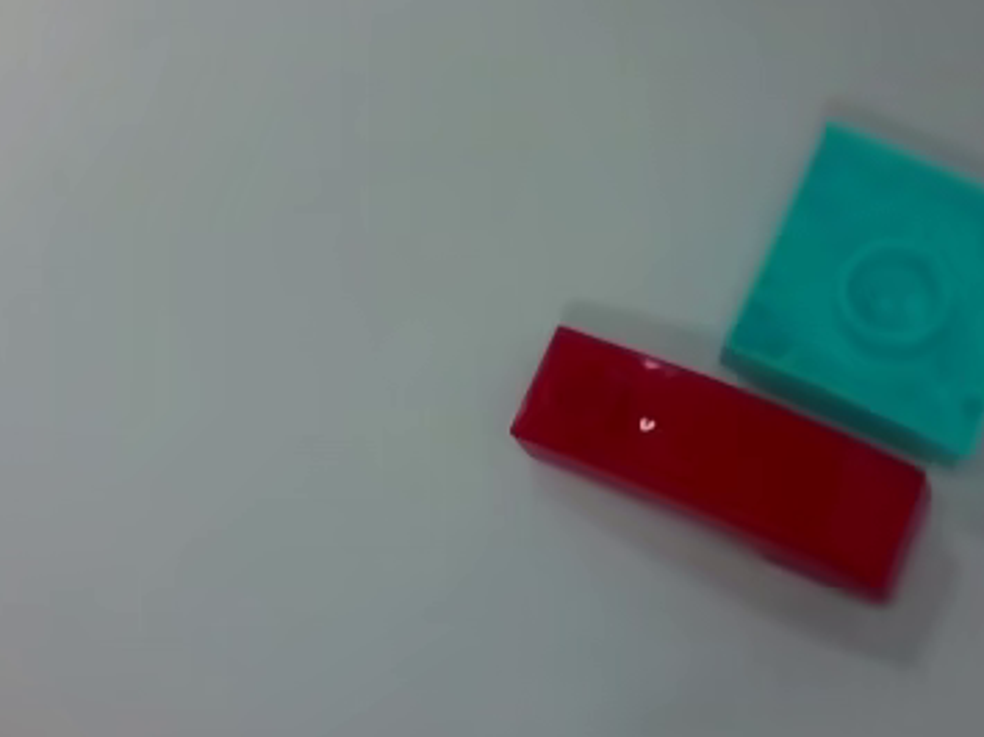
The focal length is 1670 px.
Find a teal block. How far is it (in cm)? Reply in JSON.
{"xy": [888, 317], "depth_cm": 20.3}
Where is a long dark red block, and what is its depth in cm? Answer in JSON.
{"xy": [824, 502], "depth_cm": 19.8}
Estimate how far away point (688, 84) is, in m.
0.221
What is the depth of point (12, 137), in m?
0.224
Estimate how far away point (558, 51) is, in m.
0.223
